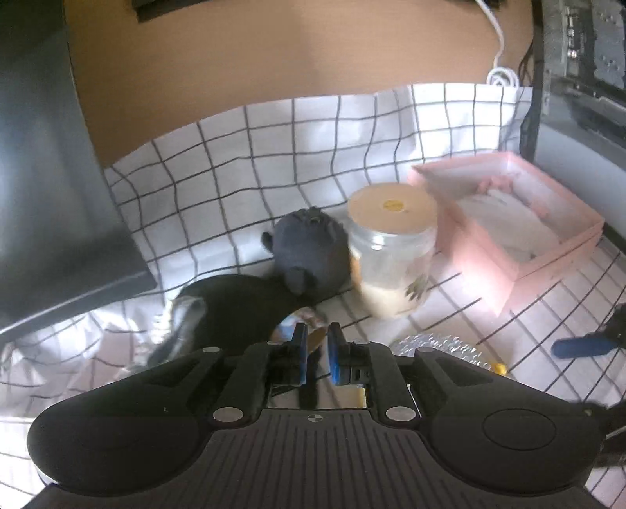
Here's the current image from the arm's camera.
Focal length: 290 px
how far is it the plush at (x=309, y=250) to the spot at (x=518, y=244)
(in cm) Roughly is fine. 23 cm.
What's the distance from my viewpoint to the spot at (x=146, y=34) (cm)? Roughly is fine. 19 cm.
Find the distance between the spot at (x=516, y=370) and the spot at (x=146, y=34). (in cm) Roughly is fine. 47 cm.
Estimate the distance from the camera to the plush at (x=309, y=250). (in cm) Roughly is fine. 23 cm.
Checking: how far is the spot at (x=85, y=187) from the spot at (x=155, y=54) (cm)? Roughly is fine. 17 cm.
